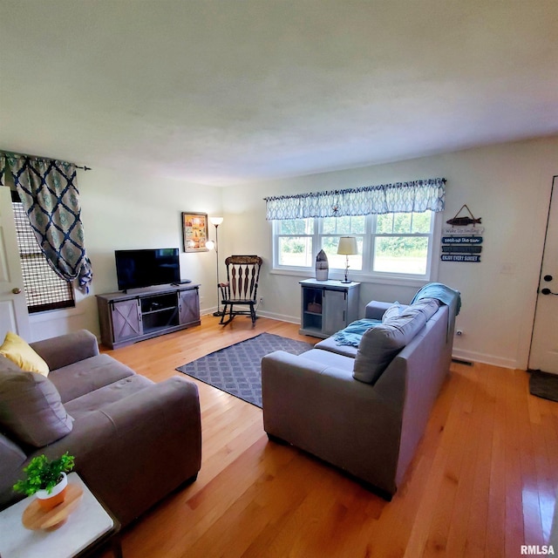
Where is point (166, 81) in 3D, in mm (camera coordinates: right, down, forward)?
(-658, -1160, 1688)

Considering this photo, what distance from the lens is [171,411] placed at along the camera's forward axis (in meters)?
1.51

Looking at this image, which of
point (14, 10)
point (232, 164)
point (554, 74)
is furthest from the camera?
point (232, 164)

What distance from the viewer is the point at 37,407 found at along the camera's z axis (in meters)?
1.15

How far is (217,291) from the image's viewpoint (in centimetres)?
539

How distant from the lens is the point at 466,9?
1.16 metres

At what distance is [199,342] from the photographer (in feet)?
12.7

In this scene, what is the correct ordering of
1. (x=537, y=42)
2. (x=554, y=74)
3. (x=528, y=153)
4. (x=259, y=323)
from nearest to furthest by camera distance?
(x=537, y=42) → (x=554, y=74) → (x=528, y=153) → (x=259, y=323)

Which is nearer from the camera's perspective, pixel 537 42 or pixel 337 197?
pixel 537 42

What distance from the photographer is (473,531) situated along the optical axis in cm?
140

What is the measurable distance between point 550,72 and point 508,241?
1.78m

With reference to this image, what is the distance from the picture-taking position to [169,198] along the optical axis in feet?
14.8

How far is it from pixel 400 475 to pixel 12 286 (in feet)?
12.1

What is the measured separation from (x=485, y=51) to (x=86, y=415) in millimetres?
2620

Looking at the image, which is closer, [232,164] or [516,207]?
[516,207]

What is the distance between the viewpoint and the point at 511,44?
54.2 inches

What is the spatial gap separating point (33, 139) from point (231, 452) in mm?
3202

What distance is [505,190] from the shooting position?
9.63 feet

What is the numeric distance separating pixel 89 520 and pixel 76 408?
2.83 feet

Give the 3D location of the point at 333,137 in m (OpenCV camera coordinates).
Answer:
(0.50, -1.31, 2.66)

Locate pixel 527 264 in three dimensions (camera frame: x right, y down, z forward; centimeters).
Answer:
(252, -15, 291)

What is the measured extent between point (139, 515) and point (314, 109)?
2668mm

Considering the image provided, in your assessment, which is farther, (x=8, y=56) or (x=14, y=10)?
(x=8, y=56)
